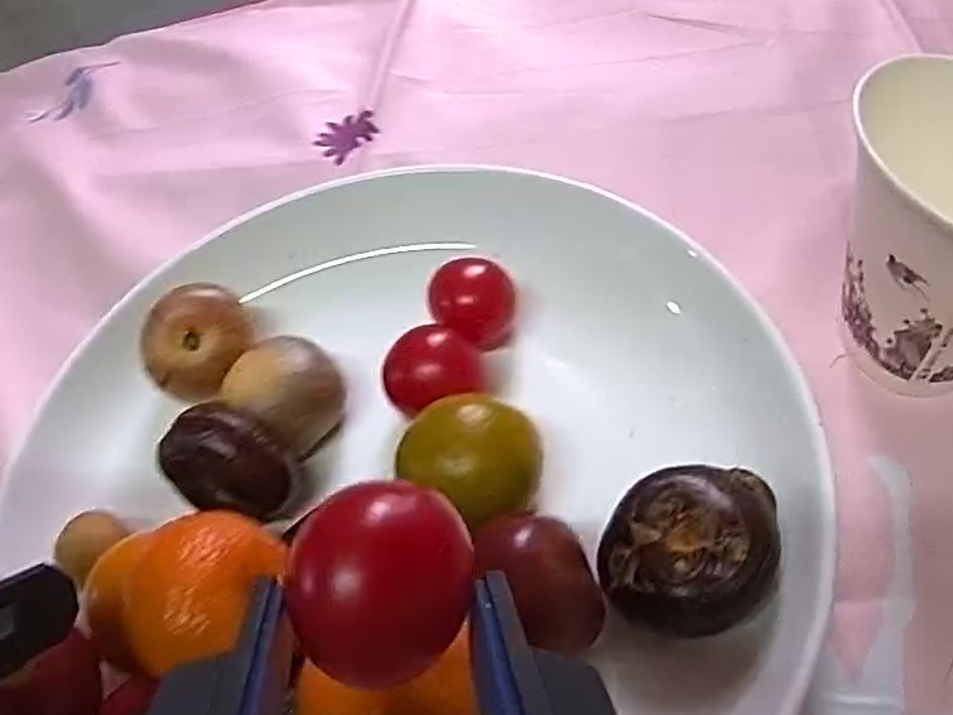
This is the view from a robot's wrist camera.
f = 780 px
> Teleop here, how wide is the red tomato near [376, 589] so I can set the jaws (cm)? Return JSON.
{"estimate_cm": 2.9}
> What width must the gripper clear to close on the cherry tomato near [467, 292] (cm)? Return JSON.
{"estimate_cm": 2.9}
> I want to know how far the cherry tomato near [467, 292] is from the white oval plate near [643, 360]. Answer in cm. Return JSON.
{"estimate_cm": 5.8}
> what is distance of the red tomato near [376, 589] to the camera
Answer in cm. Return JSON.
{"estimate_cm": 10.9}
